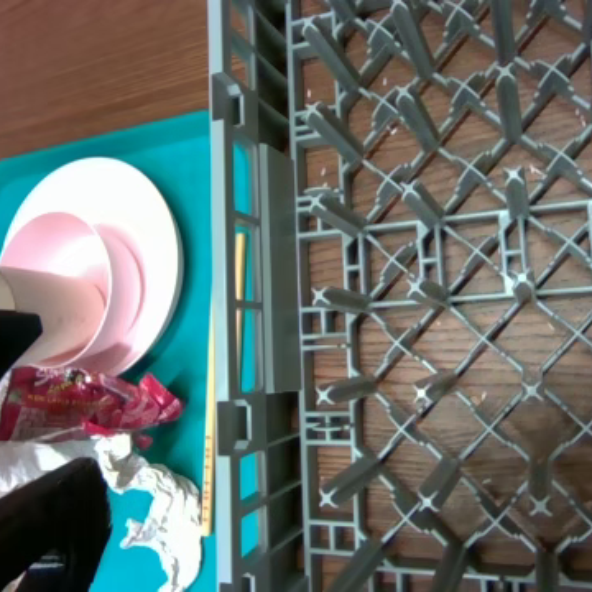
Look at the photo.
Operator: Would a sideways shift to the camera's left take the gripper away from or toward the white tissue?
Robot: toward
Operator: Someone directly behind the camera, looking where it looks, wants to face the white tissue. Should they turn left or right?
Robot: left
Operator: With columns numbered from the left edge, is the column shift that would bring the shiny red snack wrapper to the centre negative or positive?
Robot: positive
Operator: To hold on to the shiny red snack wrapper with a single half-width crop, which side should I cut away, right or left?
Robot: right
